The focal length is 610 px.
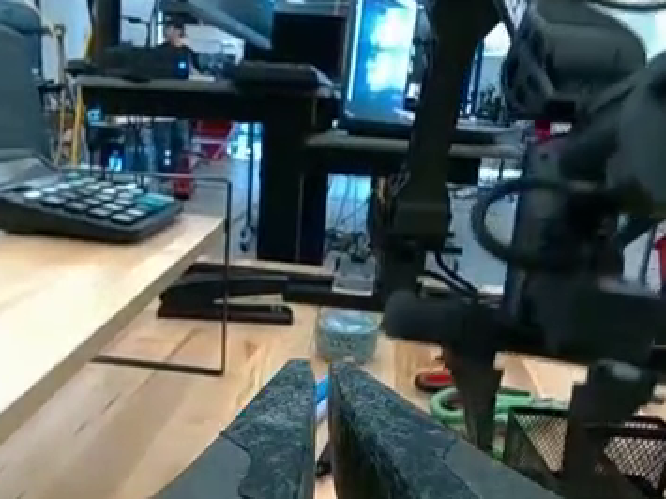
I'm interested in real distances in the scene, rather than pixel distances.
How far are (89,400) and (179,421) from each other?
0.08 m

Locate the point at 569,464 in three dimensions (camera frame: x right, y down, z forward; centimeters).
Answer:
(13.7, 12.6, 36.4)

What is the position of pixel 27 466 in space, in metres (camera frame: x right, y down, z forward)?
(-0.209, 0.148, 0.387)

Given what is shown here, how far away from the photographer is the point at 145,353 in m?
0.58

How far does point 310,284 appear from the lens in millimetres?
793

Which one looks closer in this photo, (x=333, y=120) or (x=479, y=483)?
(x=479, y=483)

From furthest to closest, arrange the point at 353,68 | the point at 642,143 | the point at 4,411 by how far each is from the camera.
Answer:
the point at 353,68 → the point at 642,143 → the point at 4,411

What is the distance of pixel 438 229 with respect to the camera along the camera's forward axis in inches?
28.82

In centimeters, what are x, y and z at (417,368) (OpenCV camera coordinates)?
(8.2, 11.9, 61.2)

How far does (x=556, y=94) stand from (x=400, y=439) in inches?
12.95

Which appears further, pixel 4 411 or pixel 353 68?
pixel 353 68

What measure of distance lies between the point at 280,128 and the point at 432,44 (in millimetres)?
465

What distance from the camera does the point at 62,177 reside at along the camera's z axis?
0.49 meters

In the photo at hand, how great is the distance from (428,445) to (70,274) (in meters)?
0.33

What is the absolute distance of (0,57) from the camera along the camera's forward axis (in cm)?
166.9

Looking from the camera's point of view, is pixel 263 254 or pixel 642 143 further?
pixel 263 254

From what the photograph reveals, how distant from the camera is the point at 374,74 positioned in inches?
49.78

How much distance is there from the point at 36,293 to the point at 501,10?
0.37m

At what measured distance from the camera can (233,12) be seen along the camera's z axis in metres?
1.29

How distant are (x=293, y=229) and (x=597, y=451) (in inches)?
31.45

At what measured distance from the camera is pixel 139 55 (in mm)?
1070

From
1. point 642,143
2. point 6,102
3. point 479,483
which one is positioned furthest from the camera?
point 6,102

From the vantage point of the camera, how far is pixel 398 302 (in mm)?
358
